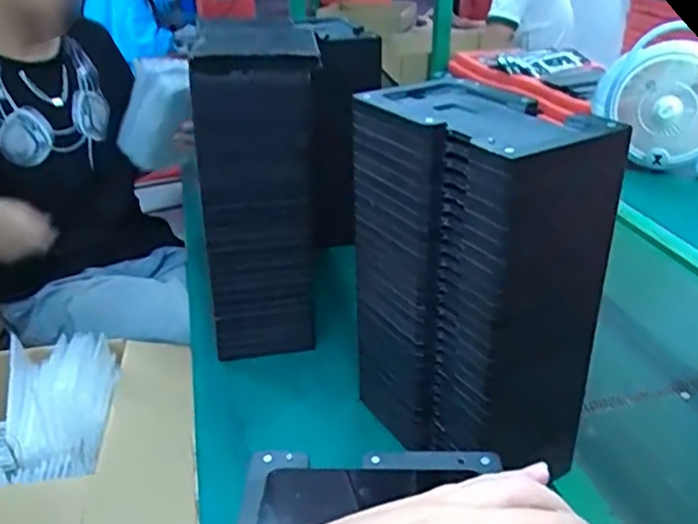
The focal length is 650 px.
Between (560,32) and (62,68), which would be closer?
(62,68)

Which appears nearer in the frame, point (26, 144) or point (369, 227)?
point (369, 227)

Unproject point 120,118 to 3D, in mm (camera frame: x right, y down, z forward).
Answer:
(-451, -284, 1284)

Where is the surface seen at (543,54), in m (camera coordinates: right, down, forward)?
(0.516, -0.548, 1.721)

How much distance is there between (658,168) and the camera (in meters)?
1.28

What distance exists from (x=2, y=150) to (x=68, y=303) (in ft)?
1.00

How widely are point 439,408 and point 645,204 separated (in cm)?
93.1

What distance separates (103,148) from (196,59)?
28.76 inches

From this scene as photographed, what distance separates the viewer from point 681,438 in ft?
2.11

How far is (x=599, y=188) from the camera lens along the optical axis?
0.46m

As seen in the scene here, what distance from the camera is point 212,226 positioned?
678mm

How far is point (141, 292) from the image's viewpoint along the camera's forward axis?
115.7 cm

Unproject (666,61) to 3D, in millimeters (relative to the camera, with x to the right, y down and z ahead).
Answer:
(600, -379, 1229)

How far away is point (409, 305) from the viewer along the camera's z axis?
0.55 m

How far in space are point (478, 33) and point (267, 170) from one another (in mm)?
2216

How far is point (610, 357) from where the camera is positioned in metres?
0.96

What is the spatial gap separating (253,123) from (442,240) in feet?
0.77

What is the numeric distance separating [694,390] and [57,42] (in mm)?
1097

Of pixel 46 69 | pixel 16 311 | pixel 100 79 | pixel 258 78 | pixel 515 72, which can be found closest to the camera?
pixel 258 78

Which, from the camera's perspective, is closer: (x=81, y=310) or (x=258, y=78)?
(x=258, y=78)

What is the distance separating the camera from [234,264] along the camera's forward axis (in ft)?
2.28

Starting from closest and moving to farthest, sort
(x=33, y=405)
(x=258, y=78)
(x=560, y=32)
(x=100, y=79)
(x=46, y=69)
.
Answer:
(x=258, y=78), (x=33, y=405), (x=46, y=69), (x=100, y=79), (x=560, y=32)

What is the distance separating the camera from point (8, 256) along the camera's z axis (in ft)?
3.65
